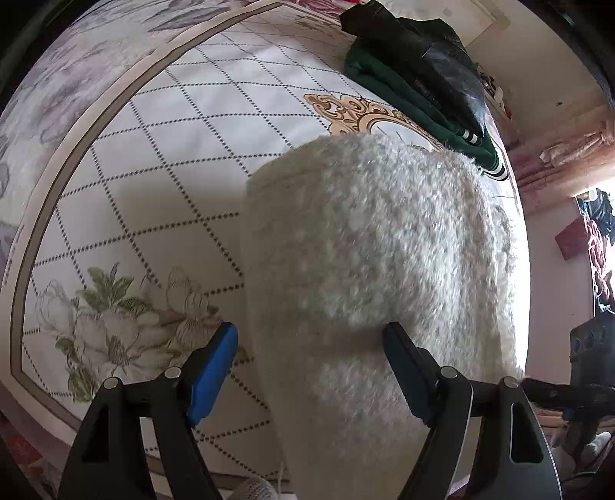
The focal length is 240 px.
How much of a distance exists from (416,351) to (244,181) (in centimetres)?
19.5

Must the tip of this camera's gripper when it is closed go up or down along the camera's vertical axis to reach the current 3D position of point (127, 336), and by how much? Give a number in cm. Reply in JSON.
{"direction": "down", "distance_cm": 2.9}

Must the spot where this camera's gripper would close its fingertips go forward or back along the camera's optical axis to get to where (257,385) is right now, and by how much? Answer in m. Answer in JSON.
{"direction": "forward", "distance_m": 0.050}

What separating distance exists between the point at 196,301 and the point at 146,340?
0.057 m

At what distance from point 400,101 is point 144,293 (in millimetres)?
457

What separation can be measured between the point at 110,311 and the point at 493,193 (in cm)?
69.9

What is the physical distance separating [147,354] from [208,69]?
326 mm

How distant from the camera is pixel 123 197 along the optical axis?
0.159 m

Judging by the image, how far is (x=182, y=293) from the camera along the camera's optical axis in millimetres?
170

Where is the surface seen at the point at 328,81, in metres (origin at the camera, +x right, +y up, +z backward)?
(0.031, 0.270, -0.282)

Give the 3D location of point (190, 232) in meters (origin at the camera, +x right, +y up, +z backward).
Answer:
(-0.100, 0.023, -0.181)

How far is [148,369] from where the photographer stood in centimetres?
14.5

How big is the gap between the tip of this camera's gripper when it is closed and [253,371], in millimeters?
93

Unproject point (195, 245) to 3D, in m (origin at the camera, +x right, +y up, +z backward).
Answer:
(-0.094, 0.011, -0.181)

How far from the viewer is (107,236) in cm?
14.8

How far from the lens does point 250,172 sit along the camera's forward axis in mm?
211

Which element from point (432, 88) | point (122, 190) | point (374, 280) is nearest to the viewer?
point (374, 280)

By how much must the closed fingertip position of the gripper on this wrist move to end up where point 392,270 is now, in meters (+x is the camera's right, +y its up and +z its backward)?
(0.042, 0.029, 0.018)

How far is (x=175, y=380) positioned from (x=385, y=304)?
3.89 inches

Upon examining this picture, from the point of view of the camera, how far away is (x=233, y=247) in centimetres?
19.3

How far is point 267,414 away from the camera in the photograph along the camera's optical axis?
177 mm

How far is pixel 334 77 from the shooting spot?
29.0 cm

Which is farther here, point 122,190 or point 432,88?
point 432,88

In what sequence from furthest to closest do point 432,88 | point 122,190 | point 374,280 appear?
point 432,88 → point 122,190 → point 374,280

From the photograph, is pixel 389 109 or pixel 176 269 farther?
pixel 389 109

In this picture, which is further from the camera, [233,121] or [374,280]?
[233,121]

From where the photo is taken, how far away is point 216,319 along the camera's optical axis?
0.178 meters
